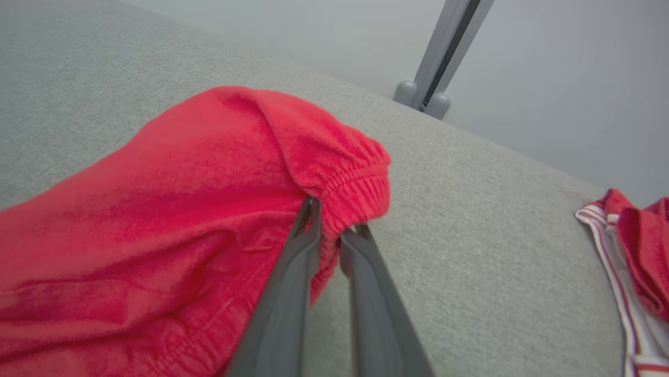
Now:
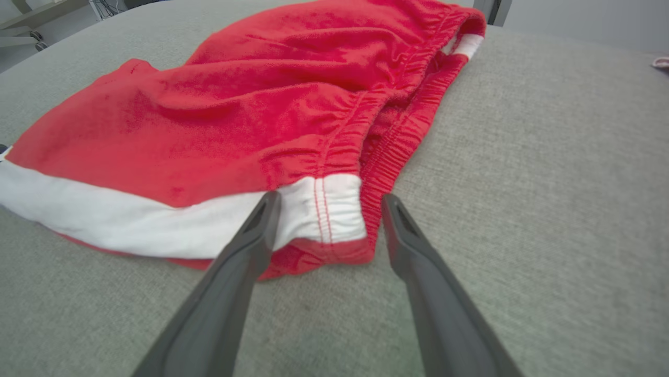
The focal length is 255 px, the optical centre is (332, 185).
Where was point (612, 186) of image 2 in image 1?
out of view
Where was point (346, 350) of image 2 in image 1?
out of view
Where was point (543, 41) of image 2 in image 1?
[478, 166]
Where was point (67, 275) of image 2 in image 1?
out of view
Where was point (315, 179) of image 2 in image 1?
moved
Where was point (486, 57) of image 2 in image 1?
[413, 202]
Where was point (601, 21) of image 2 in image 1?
[540, 100]
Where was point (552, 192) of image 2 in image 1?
out of view
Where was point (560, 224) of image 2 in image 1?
out of view
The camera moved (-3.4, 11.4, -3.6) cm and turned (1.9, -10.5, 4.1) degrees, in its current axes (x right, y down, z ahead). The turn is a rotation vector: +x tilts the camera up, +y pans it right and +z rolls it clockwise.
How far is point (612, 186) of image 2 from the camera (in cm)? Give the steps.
In image 1: out of view, so can't triangulate
Depth: about 11.8 cm
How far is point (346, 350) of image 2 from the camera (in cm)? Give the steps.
In image 1: out of view, so can't triangulate
Depth: about 9.1 cm
